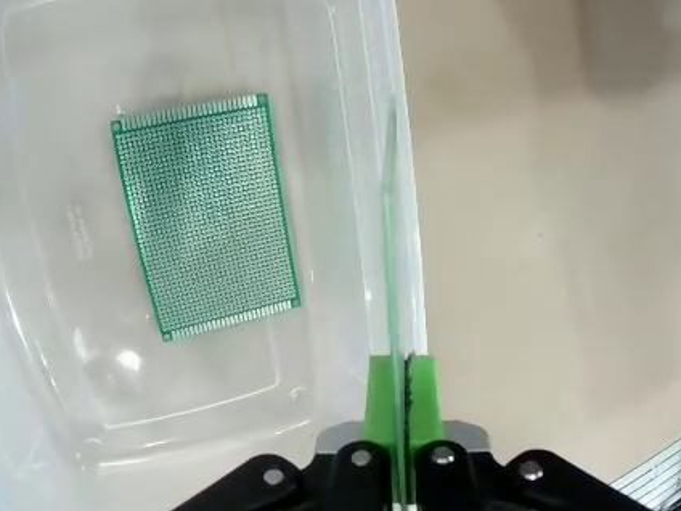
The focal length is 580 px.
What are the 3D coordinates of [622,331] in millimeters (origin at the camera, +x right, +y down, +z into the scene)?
(230, 66, 435)

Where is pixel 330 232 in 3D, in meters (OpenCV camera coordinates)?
(-0.006, -0.013, 0.317)

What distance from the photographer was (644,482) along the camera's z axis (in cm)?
78.2

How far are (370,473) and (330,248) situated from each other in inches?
8.82

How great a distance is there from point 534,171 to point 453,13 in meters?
0.12

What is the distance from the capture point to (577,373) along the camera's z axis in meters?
0.43

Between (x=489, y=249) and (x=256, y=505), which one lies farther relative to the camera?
(x=489, y=249)

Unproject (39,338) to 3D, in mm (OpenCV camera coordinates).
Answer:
(-164, 47, 285)

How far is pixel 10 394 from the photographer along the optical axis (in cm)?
28.5

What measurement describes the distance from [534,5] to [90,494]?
410 millimetres

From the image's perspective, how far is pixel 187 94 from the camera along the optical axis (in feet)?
0.89

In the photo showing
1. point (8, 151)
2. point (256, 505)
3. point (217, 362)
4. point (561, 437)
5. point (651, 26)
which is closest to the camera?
point (256, 505)

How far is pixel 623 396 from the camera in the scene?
0.47m

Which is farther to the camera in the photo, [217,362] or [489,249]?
[489,249]

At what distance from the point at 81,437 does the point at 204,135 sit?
0.19m

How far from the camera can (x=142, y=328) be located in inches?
11.91

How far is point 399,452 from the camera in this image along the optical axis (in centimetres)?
11.2

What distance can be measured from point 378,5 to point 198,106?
0.12 meters

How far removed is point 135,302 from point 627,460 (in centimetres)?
48.0

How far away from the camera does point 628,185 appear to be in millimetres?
387

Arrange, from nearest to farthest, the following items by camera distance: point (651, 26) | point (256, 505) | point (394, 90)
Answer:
point (256, 505) < point (394, 90) < point (651, 26)

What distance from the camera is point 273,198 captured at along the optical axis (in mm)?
300

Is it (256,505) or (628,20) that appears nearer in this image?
(256,505)
